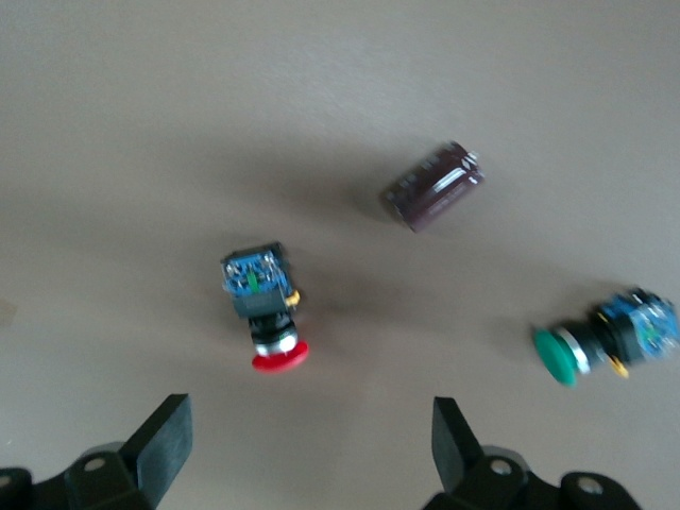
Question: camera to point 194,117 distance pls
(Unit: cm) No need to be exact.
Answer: 25 centimeters.

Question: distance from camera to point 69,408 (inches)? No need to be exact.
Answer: 12 inches.

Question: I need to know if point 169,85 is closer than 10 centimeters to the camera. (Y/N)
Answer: N.

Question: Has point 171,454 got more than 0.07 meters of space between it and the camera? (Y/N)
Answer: Y.

